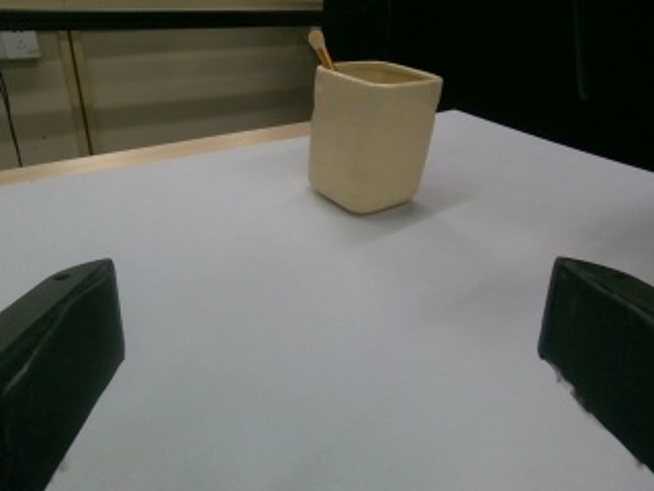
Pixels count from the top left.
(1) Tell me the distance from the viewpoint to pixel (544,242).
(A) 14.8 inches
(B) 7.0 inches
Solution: A
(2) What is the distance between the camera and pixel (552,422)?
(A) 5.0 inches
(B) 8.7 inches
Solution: B
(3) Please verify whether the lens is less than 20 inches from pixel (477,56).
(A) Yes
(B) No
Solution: B
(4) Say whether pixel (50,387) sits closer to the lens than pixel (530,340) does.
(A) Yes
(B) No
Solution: A
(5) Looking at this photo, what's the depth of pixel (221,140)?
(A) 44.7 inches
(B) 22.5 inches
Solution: B
